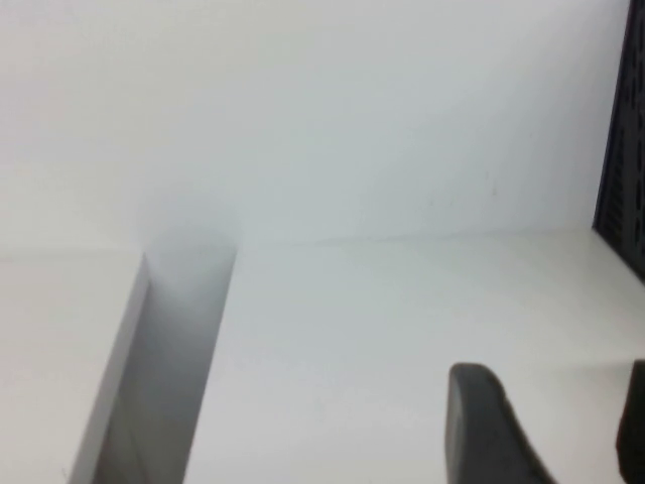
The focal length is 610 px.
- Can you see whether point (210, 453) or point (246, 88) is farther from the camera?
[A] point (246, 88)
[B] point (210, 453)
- A
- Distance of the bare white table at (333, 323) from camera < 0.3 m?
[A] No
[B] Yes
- A
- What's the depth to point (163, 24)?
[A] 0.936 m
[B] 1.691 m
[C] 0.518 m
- C
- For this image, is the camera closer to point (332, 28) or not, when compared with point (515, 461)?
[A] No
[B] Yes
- A
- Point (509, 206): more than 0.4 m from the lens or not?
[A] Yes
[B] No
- A
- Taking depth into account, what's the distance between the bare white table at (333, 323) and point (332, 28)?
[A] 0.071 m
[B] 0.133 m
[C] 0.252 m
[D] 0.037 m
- C
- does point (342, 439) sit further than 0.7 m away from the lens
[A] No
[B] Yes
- A
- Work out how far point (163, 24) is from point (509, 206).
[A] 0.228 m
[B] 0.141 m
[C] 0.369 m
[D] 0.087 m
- C
